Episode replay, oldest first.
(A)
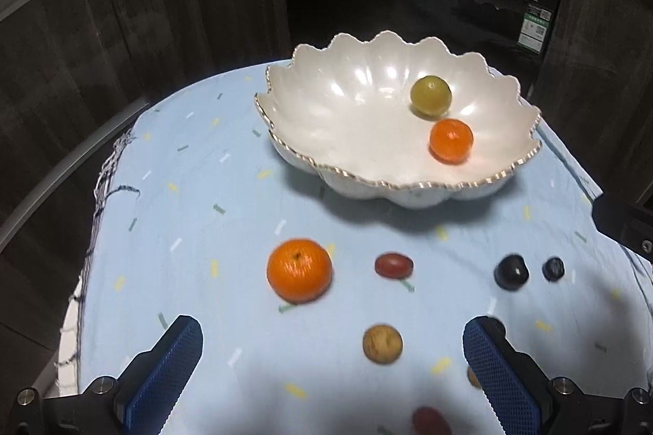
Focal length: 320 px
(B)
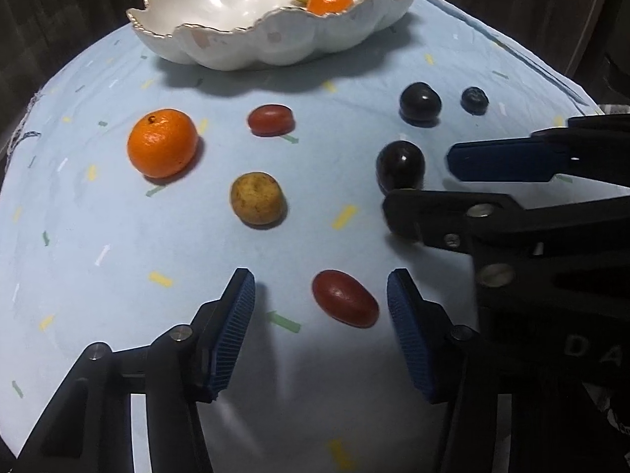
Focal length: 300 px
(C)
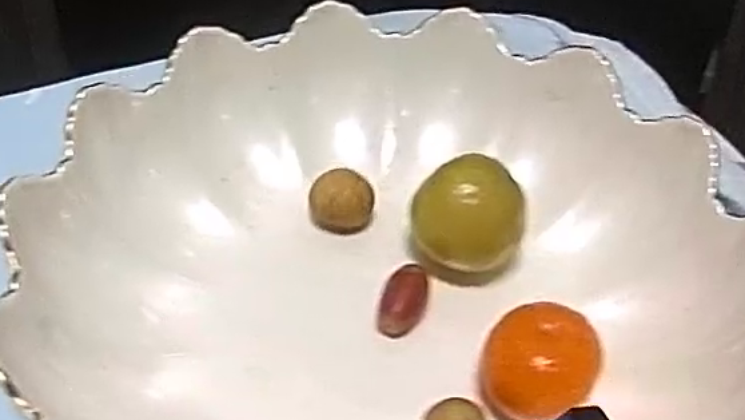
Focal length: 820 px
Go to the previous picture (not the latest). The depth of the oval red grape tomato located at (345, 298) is 0.116 m.
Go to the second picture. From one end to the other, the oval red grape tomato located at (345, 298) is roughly 0.032 m.
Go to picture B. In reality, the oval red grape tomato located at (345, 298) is 0.018 m wide.
